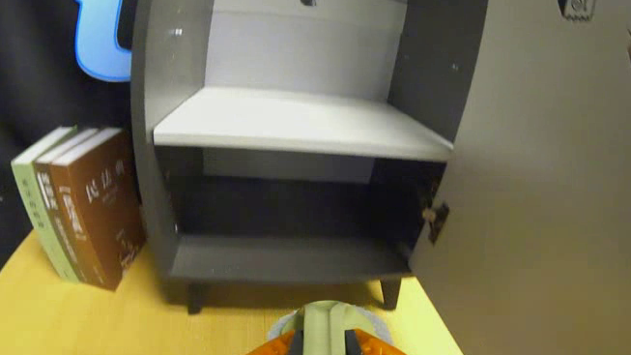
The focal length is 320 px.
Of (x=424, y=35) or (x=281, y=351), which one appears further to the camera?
(x=424, y=35)

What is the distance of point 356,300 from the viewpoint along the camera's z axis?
0.488 m

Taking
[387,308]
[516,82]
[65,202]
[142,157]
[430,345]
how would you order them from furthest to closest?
1. [387,308]
2. [430,345]
3. [65,202]
4. [142,157]
5. [516,82]

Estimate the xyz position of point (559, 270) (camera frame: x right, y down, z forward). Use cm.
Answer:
(19.5, 8.2, 18.0)

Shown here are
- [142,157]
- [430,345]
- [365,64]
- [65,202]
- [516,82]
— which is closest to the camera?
[516,82]

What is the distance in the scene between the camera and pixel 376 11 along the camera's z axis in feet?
1.634

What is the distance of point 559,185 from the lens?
0.628 feet

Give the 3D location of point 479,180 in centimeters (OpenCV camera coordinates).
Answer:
(17.2, 0.2, 29.1)

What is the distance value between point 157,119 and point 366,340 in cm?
30.8

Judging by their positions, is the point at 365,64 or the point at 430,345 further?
the point at 365,64

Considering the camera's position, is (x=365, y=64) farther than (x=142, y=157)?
Yes

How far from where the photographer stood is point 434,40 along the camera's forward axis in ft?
1.342

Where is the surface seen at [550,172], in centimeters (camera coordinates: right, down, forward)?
(19.4, -0.7, 20.2)

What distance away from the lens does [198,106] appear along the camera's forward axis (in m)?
0.387

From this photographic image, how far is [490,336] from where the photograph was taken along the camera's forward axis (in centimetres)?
23.6

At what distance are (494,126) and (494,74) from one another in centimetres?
6.4

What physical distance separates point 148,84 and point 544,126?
0.365m

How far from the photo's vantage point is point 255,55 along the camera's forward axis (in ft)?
1.700

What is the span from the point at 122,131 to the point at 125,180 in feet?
0.310

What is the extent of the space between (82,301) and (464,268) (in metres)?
0.574

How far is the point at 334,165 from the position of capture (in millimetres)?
602

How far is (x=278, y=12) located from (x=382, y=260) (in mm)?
504

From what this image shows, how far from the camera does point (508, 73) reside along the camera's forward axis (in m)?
0.249
